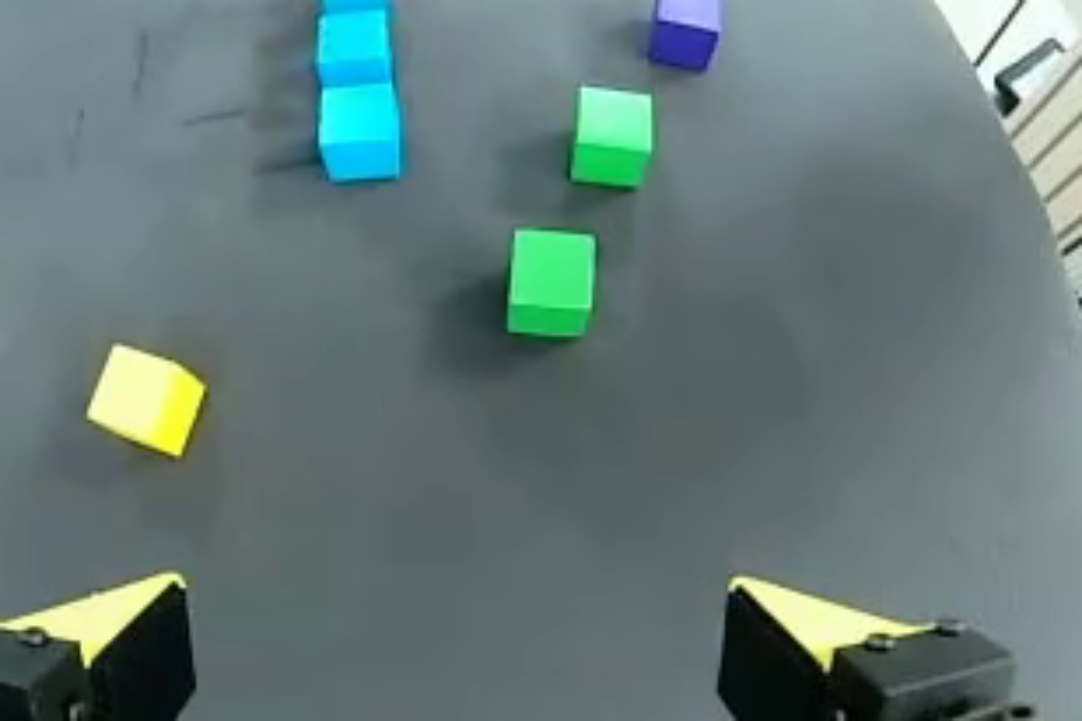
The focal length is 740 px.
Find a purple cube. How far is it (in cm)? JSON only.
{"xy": [688, 8], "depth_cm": 30.9}
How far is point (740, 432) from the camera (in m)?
0.27
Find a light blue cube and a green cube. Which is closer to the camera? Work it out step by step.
Light blue cube: pixel (355, 40), depth ≈ 30.7 cm
Green cube: pixel (548, 295), depth ≈ 26.1 cm
Depths: 26.1 < 30.7
Closer: green cube
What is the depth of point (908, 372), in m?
0.27
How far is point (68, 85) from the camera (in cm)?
34.7
